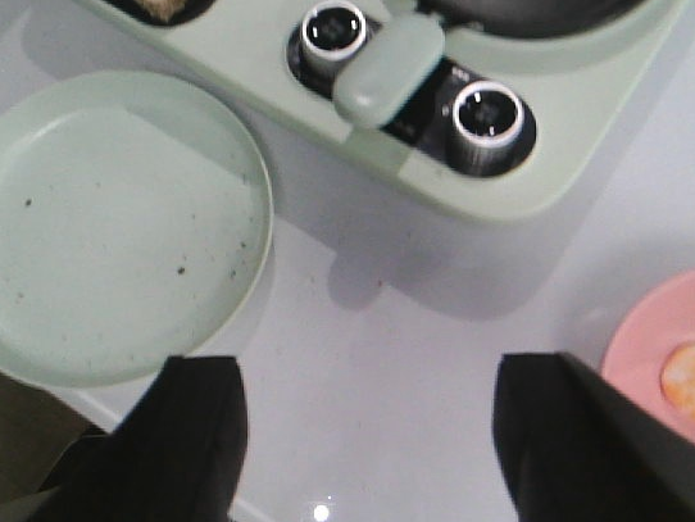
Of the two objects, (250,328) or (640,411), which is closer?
(640,411)

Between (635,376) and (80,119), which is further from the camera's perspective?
(80,119)

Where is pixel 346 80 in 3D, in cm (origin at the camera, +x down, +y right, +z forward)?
(-7.8, 0.0, 27.0)

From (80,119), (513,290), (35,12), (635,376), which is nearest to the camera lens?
(635,376)

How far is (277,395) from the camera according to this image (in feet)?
1.118

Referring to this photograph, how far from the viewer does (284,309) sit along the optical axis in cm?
35.0

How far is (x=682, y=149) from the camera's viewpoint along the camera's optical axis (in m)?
0.354

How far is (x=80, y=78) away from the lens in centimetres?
36.5

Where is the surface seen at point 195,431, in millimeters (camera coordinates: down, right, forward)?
(26, -24, 100)

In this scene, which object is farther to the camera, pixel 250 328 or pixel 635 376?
pixel 250 328

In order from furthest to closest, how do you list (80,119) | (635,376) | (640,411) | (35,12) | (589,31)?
(35,12)
(80,119)
(635,376)
(589,31)
(640,411)

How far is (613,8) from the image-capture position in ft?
0.984

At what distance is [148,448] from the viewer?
9.6 centimetres

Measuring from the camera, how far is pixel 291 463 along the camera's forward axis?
1.094 feet

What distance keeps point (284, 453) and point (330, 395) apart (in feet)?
0.122

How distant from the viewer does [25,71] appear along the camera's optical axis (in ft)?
1.298

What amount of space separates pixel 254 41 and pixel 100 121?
0.118 m

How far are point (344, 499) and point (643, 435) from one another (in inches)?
10.39

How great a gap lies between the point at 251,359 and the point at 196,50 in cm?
16.5

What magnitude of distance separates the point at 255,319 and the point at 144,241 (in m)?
0.078

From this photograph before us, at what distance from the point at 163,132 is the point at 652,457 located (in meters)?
0.342

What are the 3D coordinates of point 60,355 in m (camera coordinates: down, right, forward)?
(0.051, -0.154, 0.348)

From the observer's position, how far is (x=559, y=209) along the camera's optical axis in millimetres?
351
